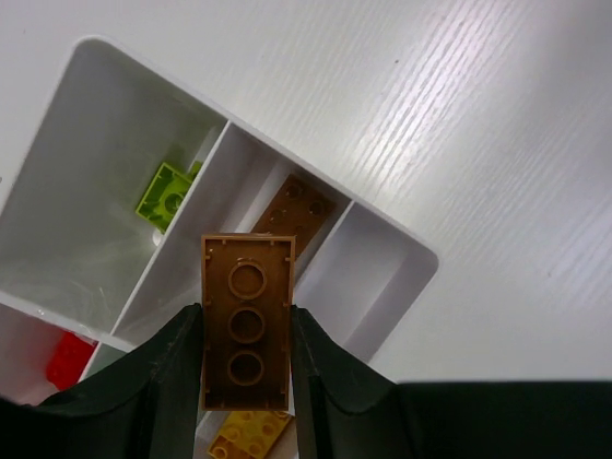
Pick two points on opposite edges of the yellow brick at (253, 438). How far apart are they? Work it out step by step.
True size: about 3.2 cm
Endpoints: (225, 420), (270, 449)
Size in the image = sqrt((270 - 225)^2 + (449 - 420)^2) = 54 px
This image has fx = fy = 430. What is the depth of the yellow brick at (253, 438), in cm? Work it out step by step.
Depth = focal length * true size / size in the image = 430 * 3.2 / 54 = 25.5 cm
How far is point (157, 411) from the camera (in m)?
0.085
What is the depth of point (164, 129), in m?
0.204
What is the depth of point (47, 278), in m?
0.171
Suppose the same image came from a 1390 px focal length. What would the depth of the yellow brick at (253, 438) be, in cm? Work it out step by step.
Depth = focal length * true size / size in the image = 1390 * 3.2 / 54 = 82.4 cm
